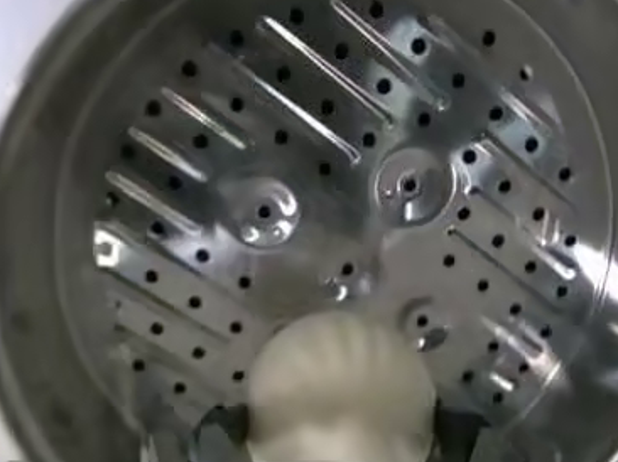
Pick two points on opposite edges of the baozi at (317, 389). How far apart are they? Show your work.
True span ≈ 7.8 cm
Edge pixels: (248, 388), (434, 392)
Span in pixels = sqrt((434 - 248)^2 + (392 - 388)^2) = 186 px
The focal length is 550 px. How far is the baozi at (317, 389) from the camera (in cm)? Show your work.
Distance = focal length * true span / span in pixels = 550 * 7.8 / 186 = 23.1 cm
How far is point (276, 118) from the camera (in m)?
0.253
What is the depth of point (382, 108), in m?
0.257
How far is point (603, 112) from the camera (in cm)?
25.5
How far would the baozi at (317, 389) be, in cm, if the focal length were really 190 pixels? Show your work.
Distance = focal length * true span / span in pixels = 190 * 7.8 / 186 = 8.0 cm
